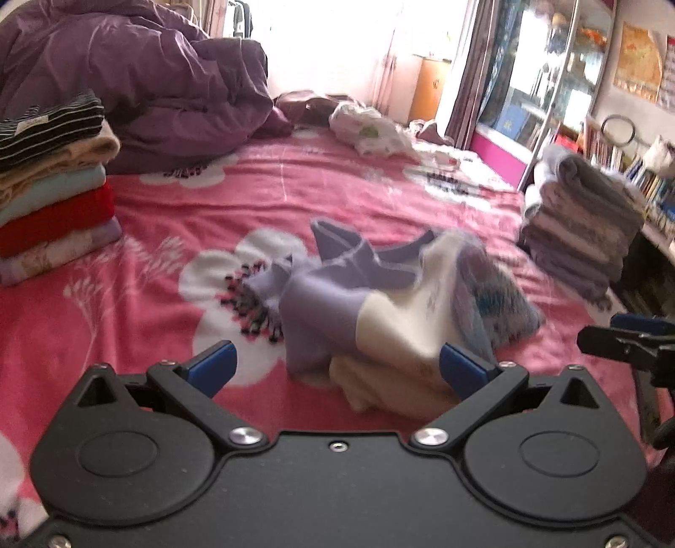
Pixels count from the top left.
Input: What's the camera's distance to the surface at <490, 122> (centimeters)? Leave out the unit.
Output: 188.9
Input: In three-dimensional space, how far apart are the bed at pixel <295, 198> and the surface at <481, 382> (centimeters)? Leave out the unit.
Output: 47.0
Input: How far is the surface at <487, 71> beyond the surface at <481, 382> as seen from the camera (centimeters)? Leave out the unit.
Output: 164.0
Input: Tell me the distance from the viewpoint to the bed at pixel <295, 198>. I need it in centimeters. Leave out the unit.
Output: 52.0
Input: Work out how far the purple duvet at pixel <148, 84> is from the surface at <89, 170>. I need it in centimeters. Leave out the unit.
Output: 31.5
Input: The purple duvet at pixel <148, 84> — depth (centimeters)? Leave out the unit.
Output: 46.4
